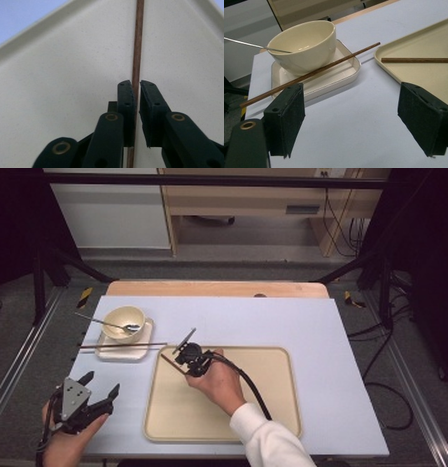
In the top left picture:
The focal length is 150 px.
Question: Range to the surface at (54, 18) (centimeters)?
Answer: The camera is 14.0 cm from the surface at (54, 18).

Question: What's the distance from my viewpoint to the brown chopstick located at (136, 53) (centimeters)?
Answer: Its depth is about 13.4 cm.

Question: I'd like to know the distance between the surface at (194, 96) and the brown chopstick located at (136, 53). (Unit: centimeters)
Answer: Around 6.2 cm, point to point.

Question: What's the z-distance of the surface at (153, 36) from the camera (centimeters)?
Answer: About 13.4 cm.

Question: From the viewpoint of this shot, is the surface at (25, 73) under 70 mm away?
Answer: no

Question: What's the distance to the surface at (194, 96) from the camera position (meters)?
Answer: About 0.125 m from the camera.

